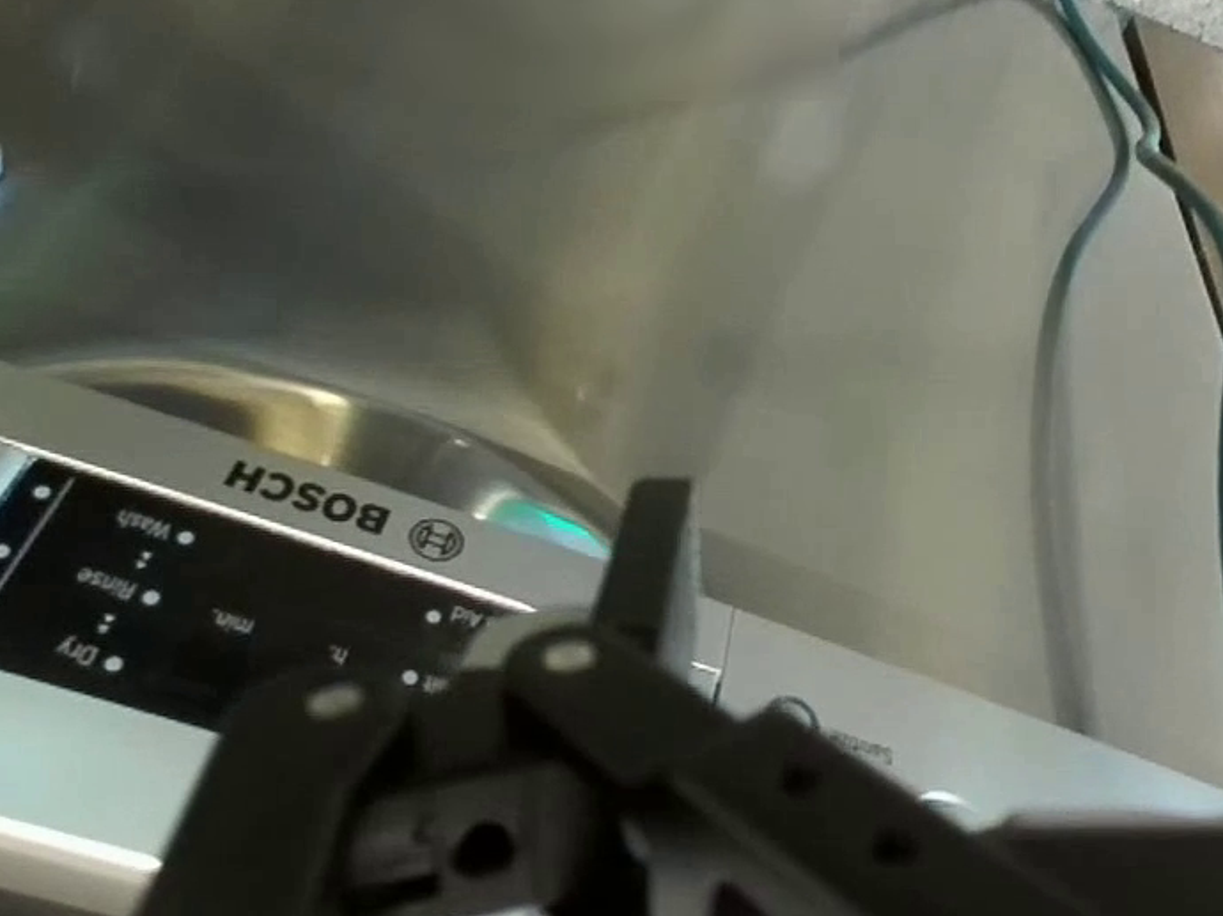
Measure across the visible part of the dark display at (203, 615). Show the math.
Physical size ~ 4.3 cm
Edges: (173, 718), (231, 521)
Apparent size = sqrt((231 - 173)**2 + (718 - 521)**2) = 205 px
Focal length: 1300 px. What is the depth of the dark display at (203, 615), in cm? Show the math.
Distance from the camera = focal length * physical size / apparent size = 1300 * 4.3 / 205 = 27.3 cm
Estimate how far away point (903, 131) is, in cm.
59.1
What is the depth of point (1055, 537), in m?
0.41
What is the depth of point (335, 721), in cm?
10.4
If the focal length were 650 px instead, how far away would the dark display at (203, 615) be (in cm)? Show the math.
Distance from the camera = focal length * physical size / apparent size = 650 * 4.3 / 205 = 13.6 cm
